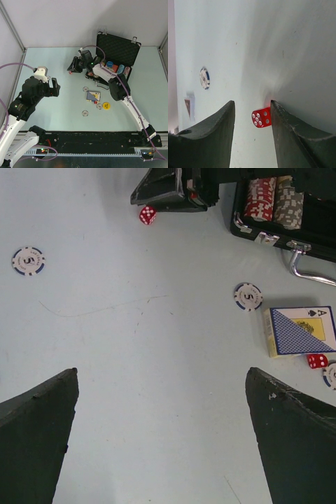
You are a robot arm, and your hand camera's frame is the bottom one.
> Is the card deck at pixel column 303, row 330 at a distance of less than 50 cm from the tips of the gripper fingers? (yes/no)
Yes.
